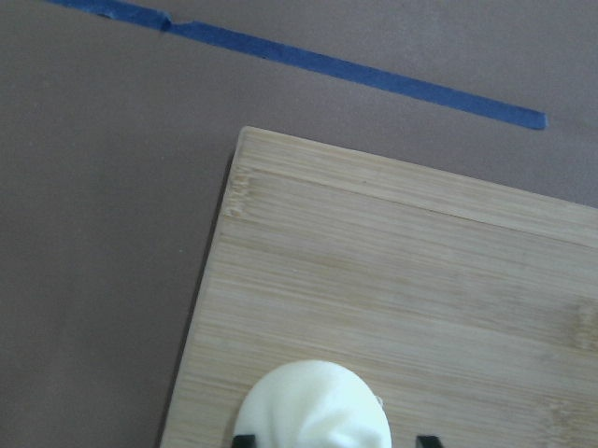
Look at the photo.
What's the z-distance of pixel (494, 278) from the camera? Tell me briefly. 0.190 m from the camera.
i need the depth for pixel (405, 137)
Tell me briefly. Approximately 0.212 m.
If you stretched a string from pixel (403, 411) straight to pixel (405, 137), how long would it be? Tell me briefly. roughly 0.125 m
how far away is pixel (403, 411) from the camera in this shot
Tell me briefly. Somewhere near 0.177 m.
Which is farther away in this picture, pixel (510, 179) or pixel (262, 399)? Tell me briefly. Looks like pixel (510, 179).
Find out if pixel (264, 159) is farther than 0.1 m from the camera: yes
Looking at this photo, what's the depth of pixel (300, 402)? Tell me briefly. 0.156 m or so.
